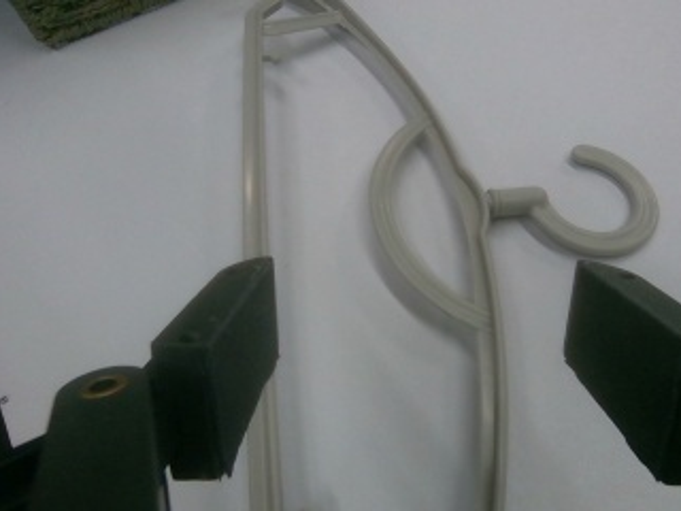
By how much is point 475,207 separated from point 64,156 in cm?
22.0

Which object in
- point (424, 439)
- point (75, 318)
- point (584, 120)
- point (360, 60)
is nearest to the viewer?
point (424, 439)

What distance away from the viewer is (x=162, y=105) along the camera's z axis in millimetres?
276

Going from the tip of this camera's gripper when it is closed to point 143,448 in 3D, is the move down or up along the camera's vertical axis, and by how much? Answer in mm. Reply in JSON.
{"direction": "down", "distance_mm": 17}

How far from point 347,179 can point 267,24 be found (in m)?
0.14

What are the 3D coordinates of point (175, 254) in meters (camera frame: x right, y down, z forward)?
(-0.076, 0.000, 0.222)

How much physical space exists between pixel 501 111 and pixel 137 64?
0.733 ft

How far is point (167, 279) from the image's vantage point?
0.22m

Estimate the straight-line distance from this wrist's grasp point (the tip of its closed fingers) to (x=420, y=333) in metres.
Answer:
0.08

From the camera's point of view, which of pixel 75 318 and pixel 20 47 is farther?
pixel 20 47

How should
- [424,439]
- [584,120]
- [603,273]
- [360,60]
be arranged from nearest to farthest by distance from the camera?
[603,273] → [424,439] → [584,120] → [360,60]

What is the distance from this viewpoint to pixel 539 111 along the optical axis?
24.8cm

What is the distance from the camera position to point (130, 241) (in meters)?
0.23

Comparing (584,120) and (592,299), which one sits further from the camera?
(584,120)

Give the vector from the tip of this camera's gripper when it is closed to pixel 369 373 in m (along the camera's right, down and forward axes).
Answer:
(-0.007, 0.041, 0.073)

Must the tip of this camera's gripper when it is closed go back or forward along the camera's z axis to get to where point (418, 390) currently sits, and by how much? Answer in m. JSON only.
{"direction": "forward", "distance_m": 0.067}

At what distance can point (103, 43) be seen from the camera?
1.021 feet

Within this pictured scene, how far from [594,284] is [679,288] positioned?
13.8 cm

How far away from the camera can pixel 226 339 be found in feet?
0.25

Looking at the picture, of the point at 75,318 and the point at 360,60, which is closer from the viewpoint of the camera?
the point at 75,318

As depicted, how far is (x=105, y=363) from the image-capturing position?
7.80 inches

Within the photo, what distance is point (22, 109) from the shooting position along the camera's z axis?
0.28m

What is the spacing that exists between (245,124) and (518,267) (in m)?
0.16

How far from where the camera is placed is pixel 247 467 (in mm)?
171

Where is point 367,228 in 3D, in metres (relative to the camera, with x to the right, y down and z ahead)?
(0.013, -0.013, 0.219)

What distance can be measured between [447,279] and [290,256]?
72 millimetres

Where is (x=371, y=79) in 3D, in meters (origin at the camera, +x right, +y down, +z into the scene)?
(0.019, -0.104, 0.272)
